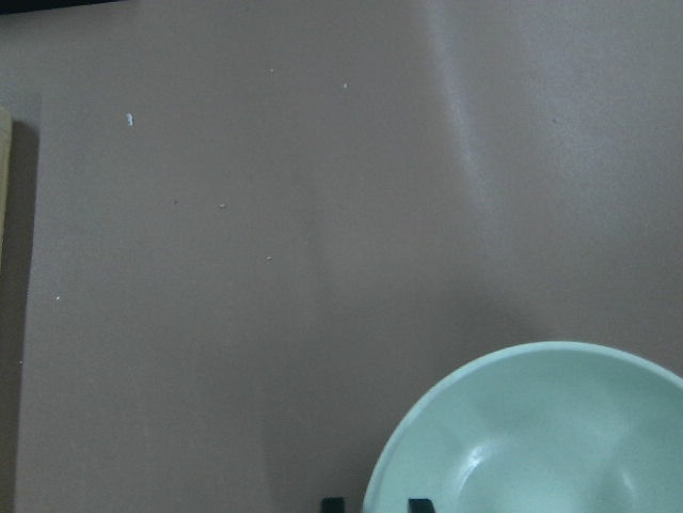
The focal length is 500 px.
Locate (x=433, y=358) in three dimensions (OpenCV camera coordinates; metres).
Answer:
(0.041, 0.044, 0.222)

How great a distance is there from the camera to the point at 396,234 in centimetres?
23.8

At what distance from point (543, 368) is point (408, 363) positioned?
0.194ft

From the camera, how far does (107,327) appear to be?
229 millimetres

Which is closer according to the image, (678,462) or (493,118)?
(678,462)

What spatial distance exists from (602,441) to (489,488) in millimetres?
48

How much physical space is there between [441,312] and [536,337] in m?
0.043

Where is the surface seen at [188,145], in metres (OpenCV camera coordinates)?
(-0.078, -0.058, 0.253)

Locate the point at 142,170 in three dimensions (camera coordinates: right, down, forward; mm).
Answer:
(-100, -45, 250)

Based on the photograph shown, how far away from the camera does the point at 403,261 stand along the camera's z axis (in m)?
0.234

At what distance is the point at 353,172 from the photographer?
246 millimetres

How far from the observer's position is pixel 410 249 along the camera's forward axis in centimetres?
23.5

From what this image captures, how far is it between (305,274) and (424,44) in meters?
0.140

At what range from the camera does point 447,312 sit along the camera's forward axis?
0.745 ft

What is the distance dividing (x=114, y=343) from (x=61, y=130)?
117 millimetres

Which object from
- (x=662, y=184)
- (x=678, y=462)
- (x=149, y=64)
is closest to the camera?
(x=678, y=462)

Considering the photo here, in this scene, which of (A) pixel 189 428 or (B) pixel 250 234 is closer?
(A) pixel 189 428

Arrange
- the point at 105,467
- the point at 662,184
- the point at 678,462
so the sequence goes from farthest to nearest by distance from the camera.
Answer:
the point at 662,184 > the point at 105,467 > the point at 678,462

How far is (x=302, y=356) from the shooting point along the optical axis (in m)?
0.223

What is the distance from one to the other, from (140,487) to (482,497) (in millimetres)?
143

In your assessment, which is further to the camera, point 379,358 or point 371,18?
point 371,18

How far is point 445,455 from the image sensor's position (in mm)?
197

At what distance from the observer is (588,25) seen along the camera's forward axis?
0.266m
